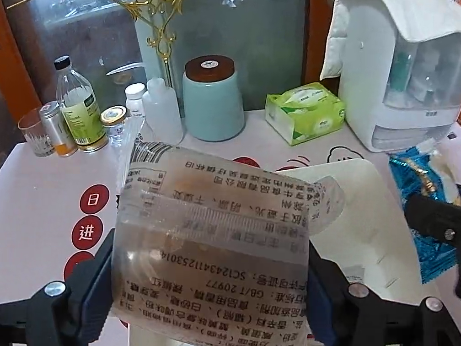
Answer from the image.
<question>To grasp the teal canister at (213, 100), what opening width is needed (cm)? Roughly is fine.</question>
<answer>10 centimetres</answer>
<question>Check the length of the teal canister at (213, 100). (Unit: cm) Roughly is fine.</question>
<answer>16 centimetres</answer>
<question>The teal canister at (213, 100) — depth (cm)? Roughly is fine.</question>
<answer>47 centimetres</answer>
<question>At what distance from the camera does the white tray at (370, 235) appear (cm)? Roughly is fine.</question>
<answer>33 centimetres</answer>
